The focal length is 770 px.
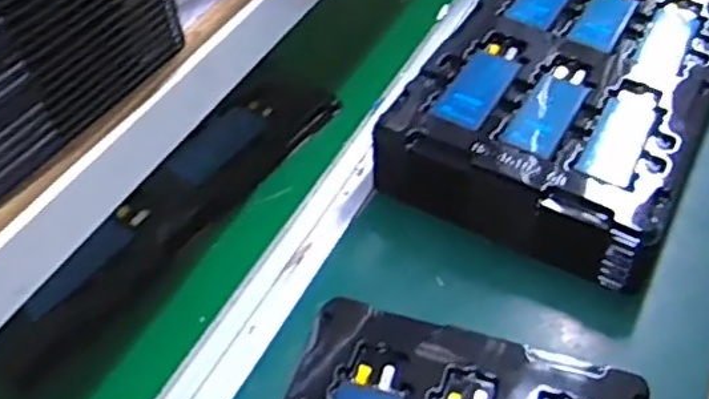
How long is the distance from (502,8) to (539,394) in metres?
0.356

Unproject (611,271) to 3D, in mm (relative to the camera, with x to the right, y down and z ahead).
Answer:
(190, 54, 554)

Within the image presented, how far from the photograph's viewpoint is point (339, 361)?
20.90 inches

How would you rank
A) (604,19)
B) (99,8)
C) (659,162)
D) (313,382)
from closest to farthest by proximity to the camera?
(99,8) < (313,382) < (659,162) < (604,19)

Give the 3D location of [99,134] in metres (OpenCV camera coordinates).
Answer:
(-0.118, -0.031, 0.386)

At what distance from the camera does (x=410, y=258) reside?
605mm

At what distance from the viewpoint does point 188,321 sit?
0.587 m

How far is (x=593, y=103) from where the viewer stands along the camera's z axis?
1.986ft

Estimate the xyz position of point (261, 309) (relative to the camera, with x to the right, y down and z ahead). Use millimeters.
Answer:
(-64, 78, 582)

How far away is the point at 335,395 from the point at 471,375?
89mm

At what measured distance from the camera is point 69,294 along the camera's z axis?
0.603 meters

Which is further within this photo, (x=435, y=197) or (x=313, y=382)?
(x=435, y=197)

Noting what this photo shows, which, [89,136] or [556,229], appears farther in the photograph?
[556,229]

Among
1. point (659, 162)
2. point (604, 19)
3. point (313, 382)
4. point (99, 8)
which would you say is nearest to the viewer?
point (99, 8)

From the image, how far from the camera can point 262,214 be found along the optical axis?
645 millimetres

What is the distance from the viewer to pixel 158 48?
0.403m

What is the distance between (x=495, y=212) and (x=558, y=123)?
0.087 m

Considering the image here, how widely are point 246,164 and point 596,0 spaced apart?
0.355 m

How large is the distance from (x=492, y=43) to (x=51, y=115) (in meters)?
0.407

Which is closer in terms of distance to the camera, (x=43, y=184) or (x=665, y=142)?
(x=43, y=184)

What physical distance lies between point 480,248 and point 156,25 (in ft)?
1.039

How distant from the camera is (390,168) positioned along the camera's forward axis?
2.039 ft

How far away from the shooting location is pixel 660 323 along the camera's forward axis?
565 millimetres
